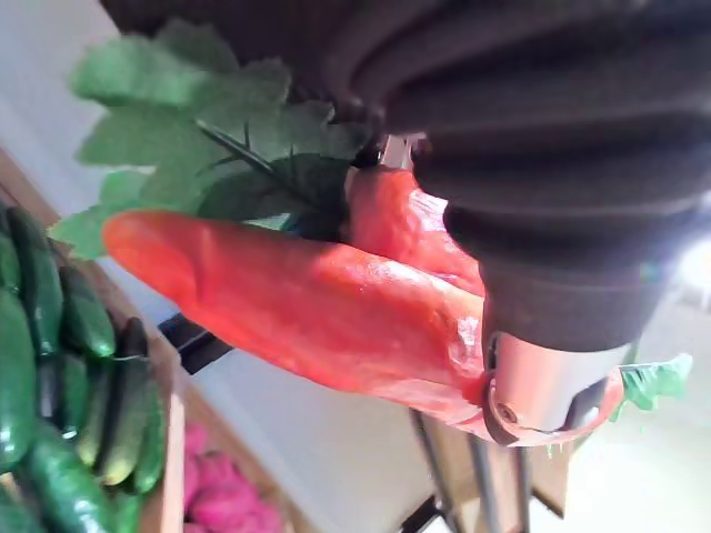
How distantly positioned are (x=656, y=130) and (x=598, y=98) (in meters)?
0.017

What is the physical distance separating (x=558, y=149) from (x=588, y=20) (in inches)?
1.18

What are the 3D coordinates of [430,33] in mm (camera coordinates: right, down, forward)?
(19, -70, 97)

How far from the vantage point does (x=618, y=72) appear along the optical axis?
0.075m

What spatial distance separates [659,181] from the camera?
84mm

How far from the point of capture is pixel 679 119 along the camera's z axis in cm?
7.9

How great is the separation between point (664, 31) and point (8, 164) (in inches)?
20.67

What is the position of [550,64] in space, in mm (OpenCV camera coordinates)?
(46, -53, 83)

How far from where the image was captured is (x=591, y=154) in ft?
0.294

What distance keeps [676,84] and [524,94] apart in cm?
3.1

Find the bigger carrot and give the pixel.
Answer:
(310, 310)

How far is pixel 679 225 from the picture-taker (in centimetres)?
9.8

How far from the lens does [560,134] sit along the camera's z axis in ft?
0.305

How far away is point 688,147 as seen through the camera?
0.080m

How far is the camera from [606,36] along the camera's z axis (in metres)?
0.074
